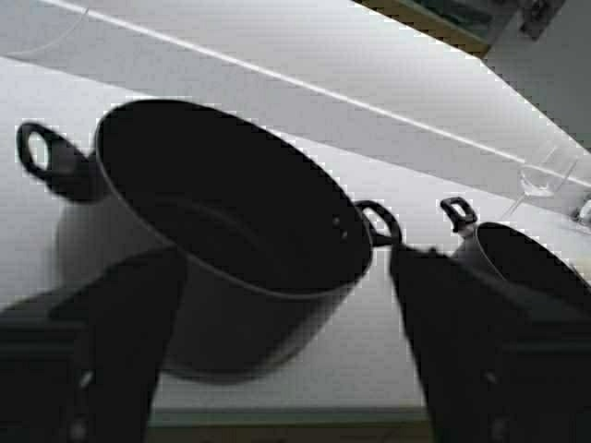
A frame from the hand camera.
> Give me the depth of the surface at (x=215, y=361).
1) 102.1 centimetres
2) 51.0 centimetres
2) 51.0 centimetres
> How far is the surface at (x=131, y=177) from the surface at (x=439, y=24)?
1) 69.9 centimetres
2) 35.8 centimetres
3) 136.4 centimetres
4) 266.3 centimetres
2) 35.8 centimetres
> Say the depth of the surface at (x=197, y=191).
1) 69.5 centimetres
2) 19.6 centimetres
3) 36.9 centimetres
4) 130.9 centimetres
1) 69.5 centimetres
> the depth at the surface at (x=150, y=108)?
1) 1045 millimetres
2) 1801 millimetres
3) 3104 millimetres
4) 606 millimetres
4) 606 millimetres
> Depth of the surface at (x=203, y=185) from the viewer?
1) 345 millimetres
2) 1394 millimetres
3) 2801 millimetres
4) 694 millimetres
4) 694 millimetres
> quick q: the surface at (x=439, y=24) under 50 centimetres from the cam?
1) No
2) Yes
1) No
